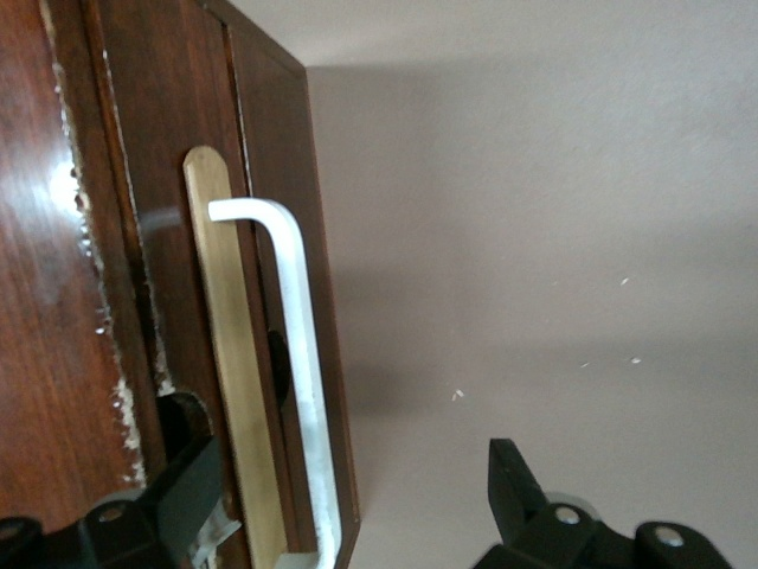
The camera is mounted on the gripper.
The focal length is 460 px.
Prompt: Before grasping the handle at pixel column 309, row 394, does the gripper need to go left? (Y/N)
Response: Y

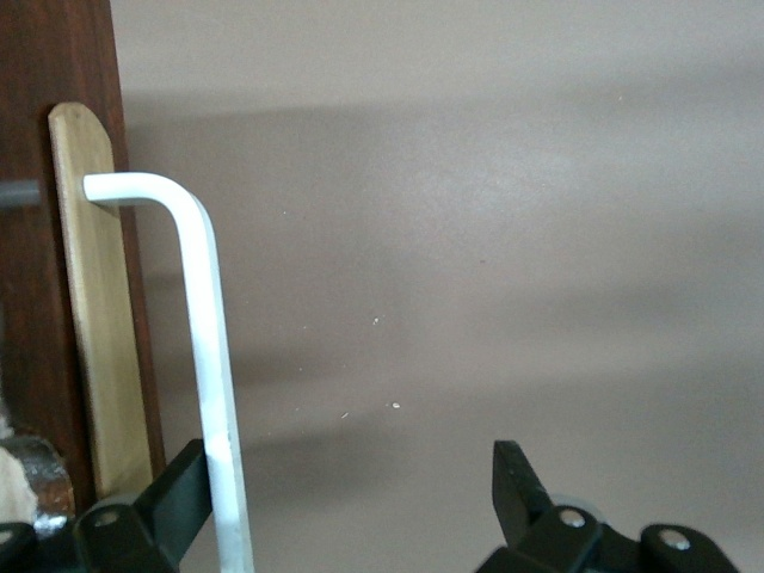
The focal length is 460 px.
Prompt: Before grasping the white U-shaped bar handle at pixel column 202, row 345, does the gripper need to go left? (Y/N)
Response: Y

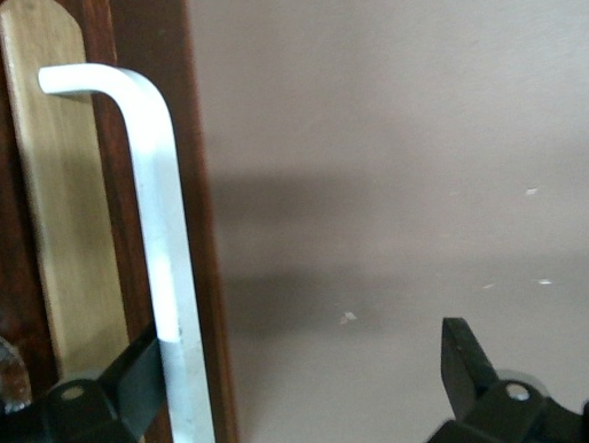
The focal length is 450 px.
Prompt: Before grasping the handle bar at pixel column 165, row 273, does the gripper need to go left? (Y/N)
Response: Y

